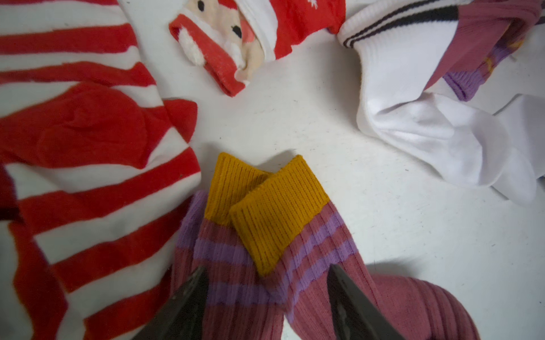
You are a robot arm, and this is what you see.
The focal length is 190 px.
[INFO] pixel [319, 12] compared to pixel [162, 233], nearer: pixel [162, 233]
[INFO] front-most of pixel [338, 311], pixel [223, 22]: pixel [338, 311]
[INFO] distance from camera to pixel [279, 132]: 15.2 cm
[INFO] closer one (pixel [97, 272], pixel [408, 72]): pixel [97, 272]
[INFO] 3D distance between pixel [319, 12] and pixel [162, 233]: 18.9 cm
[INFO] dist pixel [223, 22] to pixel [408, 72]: 13.4 cm
